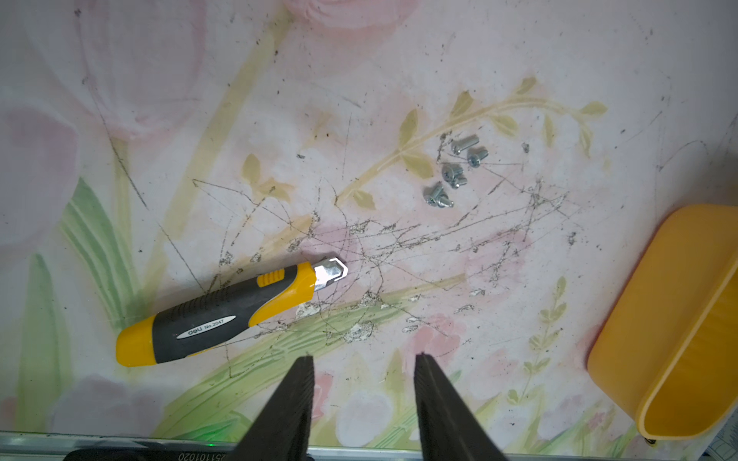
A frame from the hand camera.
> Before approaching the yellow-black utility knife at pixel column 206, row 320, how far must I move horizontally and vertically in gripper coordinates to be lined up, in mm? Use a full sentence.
To center the yellow-black utility knife at pixel column 206, row 320 on the tool axis, the gripper moves 107 mm left and 45 mm down.
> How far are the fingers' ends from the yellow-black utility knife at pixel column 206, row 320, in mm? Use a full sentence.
The separation between the fingertips and the yellow-black utility knife at pixel column 206, row 320 measures 134 mm.
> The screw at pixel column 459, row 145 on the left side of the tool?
No.
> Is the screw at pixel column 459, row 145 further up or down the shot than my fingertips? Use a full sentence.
The screw at pixel column 459, row 145 is further up in the shot.
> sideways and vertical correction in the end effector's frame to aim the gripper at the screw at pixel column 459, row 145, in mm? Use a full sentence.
The in-plane displacement from the gripper axis to the screw at pixel column 459, row 145 amounts to 75 mm right and 49 mm up.
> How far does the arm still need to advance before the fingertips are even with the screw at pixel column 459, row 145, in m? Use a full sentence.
Depth-wise, along the approach, the screw at pixel column 459, row 145 lies in front of the fingers by 0.147 m.
